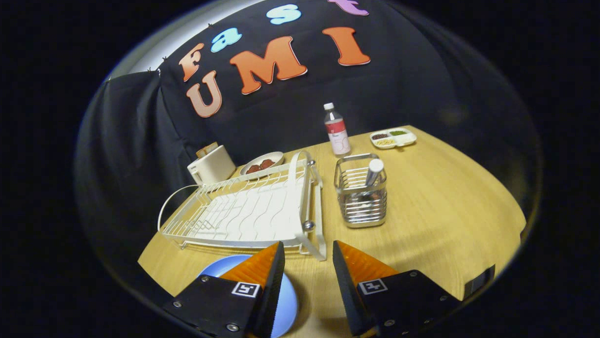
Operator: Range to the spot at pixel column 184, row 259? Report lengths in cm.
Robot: The distance between the lens and the spot at pixel column 184, row 259 is 26.3 cm.
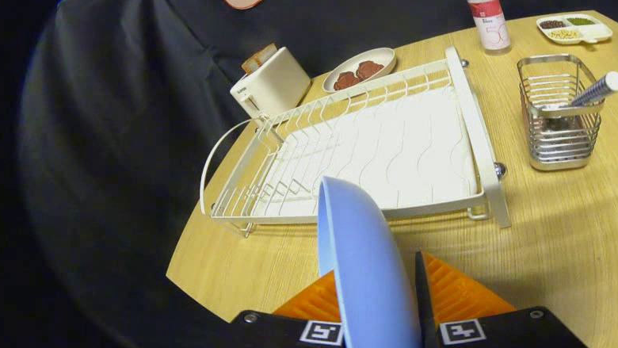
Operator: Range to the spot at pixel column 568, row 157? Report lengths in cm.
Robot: The distance between the lens and the spot at pixel column 568, row 157 is 15.0 cm.
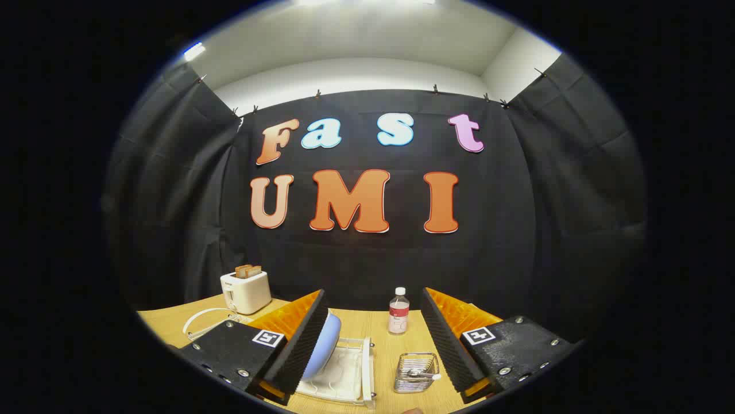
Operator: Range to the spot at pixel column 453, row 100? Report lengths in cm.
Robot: The distance between the lens and the spot at pixel column 453, row 100 is 79.2 cm.
